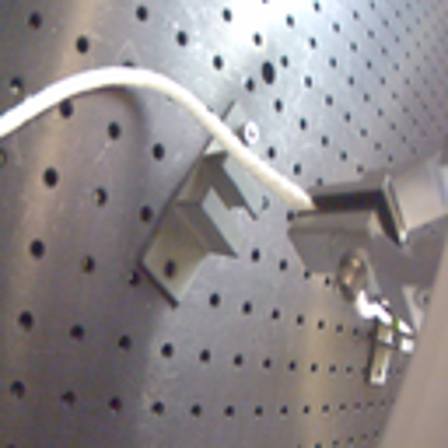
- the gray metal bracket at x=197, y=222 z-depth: 0.18 metres
